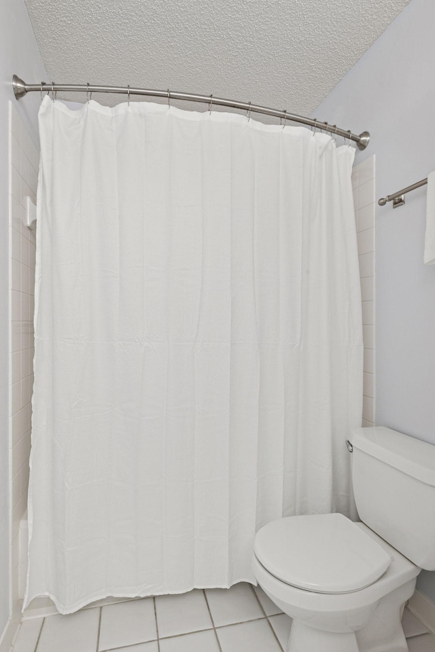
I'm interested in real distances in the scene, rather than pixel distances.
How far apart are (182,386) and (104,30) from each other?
4.97ft

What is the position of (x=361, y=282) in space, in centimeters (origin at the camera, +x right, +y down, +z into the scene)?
(70, -21, 181)

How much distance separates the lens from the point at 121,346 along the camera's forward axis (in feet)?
4.67

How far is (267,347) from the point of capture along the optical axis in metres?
1.57

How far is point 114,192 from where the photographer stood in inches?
55.3

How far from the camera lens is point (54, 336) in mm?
1365

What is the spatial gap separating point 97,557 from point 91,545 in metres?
0.06

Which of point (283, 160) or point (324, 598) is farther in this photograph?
point (283, 160)

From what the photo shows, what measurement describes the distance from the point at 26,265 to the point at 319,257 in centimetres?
123

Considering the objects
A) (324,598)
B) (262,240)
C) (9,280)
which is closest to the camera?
(324,598)

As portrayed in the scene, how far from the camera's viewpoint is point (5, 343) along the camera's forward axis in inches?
50.1

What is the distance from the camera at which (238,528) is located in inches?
60.9

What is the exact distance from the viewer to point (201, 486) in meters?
1.49

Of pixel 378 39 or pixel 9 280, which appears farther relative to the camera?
pixel 378 39

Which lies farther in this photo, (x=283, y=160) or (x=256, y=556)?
(x=283, y=160)

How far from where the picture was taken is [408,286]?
1.52 m

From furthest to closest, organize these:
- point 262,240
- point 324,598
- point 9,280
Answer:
point 262,240
point 9,280
point 324,598

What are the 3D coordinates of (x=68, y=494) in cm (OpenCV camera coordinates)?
(-55, 62, 138)

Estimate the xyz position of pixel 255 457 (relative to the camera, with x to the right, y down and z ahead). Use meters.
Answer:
(0.15, 0.54, 1.53)

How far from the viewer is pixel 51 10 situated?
1453mm

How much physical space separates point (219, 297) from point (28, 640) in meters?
1.42

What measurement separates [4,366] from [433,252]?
1.48 m

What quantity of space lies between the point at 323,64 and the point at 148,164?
1.04 m
